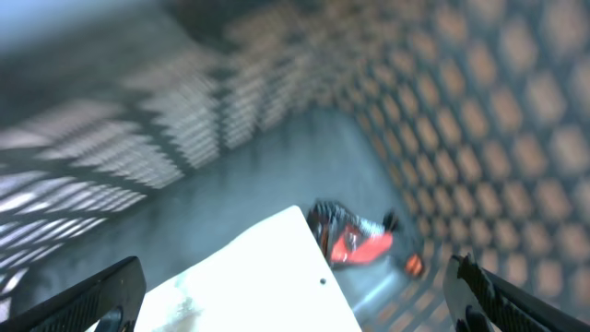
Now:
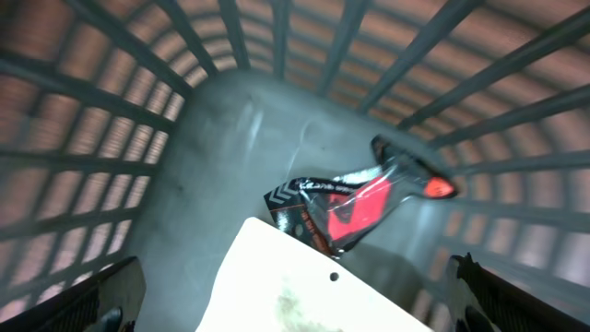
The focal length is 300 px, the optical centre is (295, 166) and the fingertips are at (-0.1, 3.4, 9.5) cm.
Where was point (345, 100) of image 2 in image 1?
[394, 177]
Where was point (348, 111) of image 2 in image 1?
[389, 183]
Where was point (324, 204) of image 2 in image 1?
[340, 229]
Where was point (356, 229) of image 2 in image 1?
[350, 259]
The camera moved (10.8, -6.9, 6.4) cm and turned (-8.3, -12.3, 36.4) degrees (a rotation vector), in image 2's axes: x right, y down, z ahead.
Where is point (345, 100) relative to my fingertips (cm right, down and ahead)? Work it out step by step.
Match in image 1: (394, 177)
Lens distortion: small
Corrected for the turn = (394, 177) rotated by (8.3, 12.3, -36.4) degrees = (441, 45)
Shift in x = 441 - 345 = 96 px
Pixels from centre = 441 - 295 = 146 px
Depth = (focal length × move right - pixels from centre × move ahead) / shift = (300 × 10.8 - 146 × 6.4) / 96 = (3240 - 934.4) / 96 = 2305.6 / 96 = 24.0 cm
Right of the camera = (x - centre x) × depth / focal length = (345 - 295) × 24.0 / 300 = 4.0 cm
Down from the camera = (y - centre y) × depth / focal length = (100 - 166) × 24.0 / 300 = -5.3 cm
Offset = (right, down, depth) - fingertips = (4.0, -5.3, 24.0) - (-0.1, 3.4, 9.5) = (4.1, -8.7, 14.5) cm
Is that point where the fingertips would close? no
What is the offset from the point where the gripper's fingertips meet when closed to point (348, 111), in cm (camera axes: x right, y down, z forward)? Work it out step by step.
Match in image 1: (389, 183)
Lens distortion: small
Corrected for the turn = (389, 183) rotated by (8.3, 12.3, -36.4) degrees = (440, 54)
Shift in x = 440 - 348 = 92 px
Pixels from centre = 440 - 295 = 145 px
Depth = (focal length × move right - pixels from centre × move ahead) / shift = (300 × 10.8 - 145 × 6.4) / 92 = (3240 - 928) / 92 = 2312 / 92 = 25.1 cm
Right of the camera = (x - centre x) × depth / focal length = (348 - 295) × 25.1 / 300 = 4.4 cm
Down from the camera = (y - centre y) × depth / focal length = (111 - 166) × 25.1 / 300 = -4.6 cm
Offset = (right, down, depth) - fingertips = (4.4, -4.6, 25.1) - (-0.1, 3.4, 9.5) = (4.5, -8.0, 15.6) cm
Is that point where the fingertips would close? no
